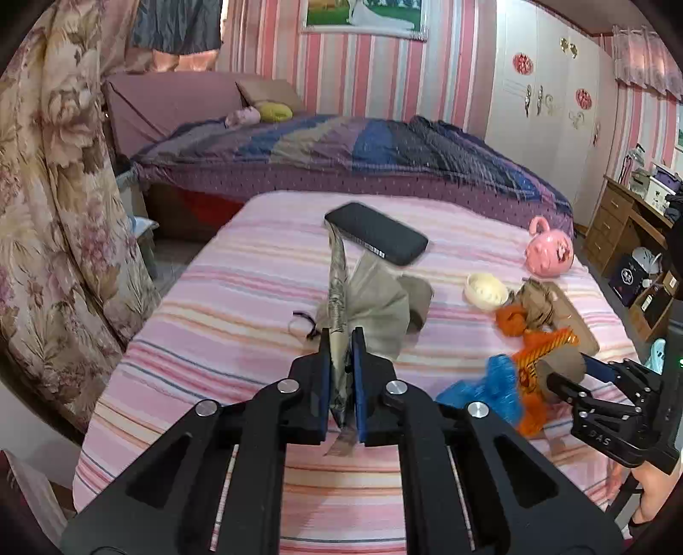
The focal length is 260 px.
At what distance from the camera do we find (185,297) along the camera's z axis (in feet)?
0.866

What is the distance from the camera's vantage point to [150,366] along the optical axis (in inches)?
7.43

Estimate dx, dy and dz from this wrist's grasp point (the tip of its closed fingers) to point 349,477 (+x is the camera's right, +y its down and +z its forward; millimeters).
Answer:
(6, 108, 11)

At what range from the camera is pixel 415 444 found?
5.1 cm

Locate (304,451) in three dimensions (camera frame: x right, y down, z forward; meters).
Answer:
(-0.026, 0.128, 0.156)

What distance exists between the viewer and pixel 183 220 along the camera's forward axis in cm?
112.4

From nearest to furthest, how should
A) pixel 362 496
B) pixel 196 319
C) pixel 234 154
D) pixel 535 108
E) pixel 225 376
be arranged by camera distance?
pixel 362 496 → pixel 225 376 → pixel 196 319 → pixel 234 154 → pixel 535 108

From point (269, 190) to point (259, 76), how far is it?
2233 mm

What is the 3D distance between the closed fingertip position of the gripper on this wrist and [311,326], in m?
0.127

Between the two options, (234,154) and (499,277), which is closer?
(499,277)

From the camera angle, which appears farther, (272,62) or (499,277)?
(272,62)

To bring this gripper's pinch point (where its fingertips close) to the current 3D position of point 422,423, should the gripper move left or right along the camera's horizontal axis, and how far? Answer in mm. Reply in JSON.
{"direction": "right", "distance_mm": 21}

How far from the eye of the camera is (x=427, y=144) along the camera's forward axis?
1058 millimetres

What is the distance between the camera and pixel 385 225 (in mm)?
393

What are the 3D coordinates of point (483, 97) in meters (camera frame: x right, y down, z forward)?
(1.321, -1.619, 1.801)

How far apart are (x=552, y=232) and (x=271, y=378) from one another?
0.451 metres

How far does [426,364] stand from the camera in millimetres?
225

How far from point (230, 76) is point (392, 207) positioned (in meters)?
2.301

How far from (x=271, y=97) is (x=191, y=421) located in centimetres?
258.9

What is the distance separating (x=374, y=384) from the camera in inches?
3.09

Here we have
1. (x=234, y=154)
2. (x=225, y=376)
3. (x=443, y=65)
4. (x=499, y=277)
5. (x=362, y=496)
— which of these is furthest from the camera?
(x=443, y=65)

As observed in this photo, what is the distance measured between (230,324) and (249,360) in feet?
0.159

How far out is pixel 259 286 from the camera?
0.291 m

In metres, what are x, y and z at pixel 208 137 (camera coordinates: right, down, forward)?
(-0.666, -0.674, 1.079)

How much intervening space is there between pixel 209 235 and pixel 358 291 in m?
1.184

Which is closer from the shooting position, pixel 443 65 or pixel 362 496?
pixel 362 496

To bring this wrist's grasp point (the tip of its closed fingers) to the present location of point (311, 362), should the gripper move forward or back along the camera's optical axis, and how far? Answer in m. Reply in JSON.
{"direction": "back", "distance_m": 0.039}
